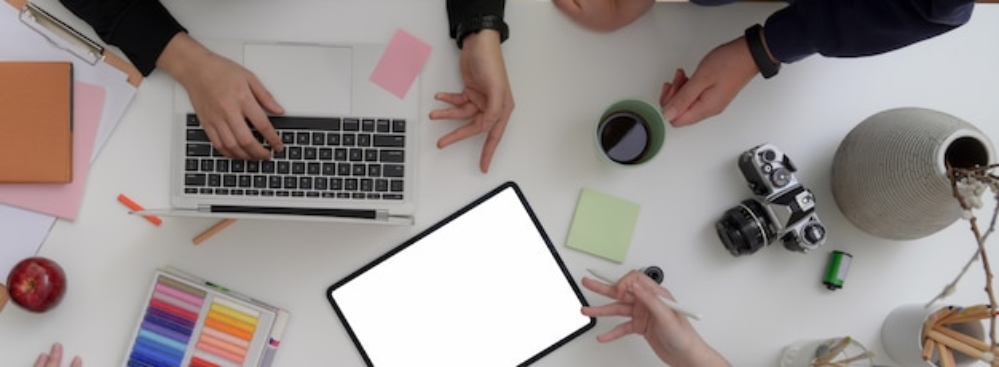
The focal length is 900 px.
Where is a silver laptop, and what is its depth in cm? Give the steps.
Location: (315, 134)
Edge pixels: (174, 163), (417, 122)
Span in pixels = sqrt((417 - 174)^2 + (163 - 122)^2) = 246 px
Actual span: about 29.9 cm
Depth = focal length * actual span / span in pixels = 900 * 29.9 / 246 = 109.4 cm
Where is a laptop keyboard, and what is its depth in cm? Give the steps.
Location: (305, 161)
Edge pixels: (185, 168), (404, 157)
Span in pixels = sqrt((404 - 185)^2 + (168 - 157)^2) = 219 px
Actual span: about 26.6 cm
Depth = focal length * actual span / span in pixels = 900 * 26.6 / 219 = 109.3 cm
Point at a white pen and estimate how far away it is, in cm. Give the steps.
Location: (661, 297)
Edge pixels: (586, 270), (699, 316)
Span in pixels = sqrt((699 - 586)^2 + (316 - 270)^2) = 122 px
Actual span: about 14.5 cm
Depth = focal length * actual span / span in pixels = 900 * 14.5 / 122 = 107.0 cm
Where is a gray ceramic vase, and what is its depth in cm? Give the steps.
Location: (905, 171)
Edge pixels: (840, 208), (977, 130)
Span in pixels = sqrt((977 - 840)^2 + (208 - 130)^2) = 158 px
Actual span: about 17.9 cm
Depth = focal length * actual span / span in pixels = 900 * 17.9 / 158 = 102.0 cm
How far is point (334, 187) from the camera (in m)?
1.093
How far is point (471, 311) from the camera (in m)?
1.136
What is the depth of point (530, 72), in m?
1.145
